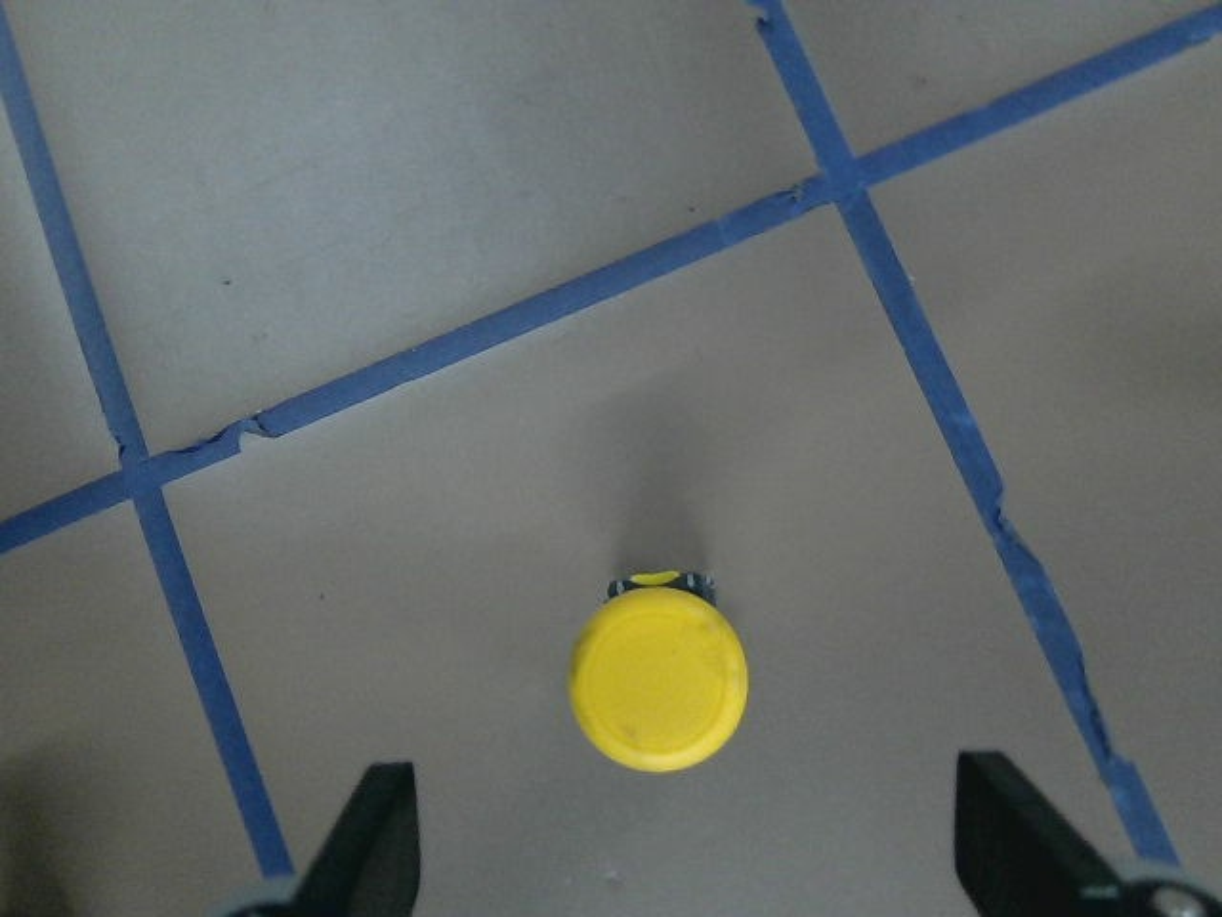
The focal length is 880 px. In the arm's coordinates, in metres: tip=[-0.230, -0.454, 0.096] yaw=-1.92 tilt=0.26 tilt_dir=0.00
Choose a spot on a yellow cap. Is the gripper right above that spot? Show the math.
Yellow cap: at (659, 663)
Spot straight below the gripper: (685, 755)
Offset right in the picture ≈ -0.005 m
Offset up in the picture ≈ 0.019 m
Picture right, in the arm's axes = (cos(yaw), sin(yaw)) = (cos(-1.92), sin(-1.92)) = (-0.342, -0.940)
Picture up, in the arm's axes = (-sin(yaw), cos(yaw)) = (0.940, -0.342)
Move = offset right × picture right + offset up × picture up = -0.005 × (-0.342, -0.940) + 0.019 × (0.940, -0.342) = (0.020, -0.002) m
New position = tip + move = (-0.230, -0.454) + (0.020, -0.002) = (-0.210, -0.456) m
Length of the move = √(0.020² + (-0.002)²) = 0.02010 m
Lined up (within 0.02 m)? 0.02010 ≥ 0.02, so no
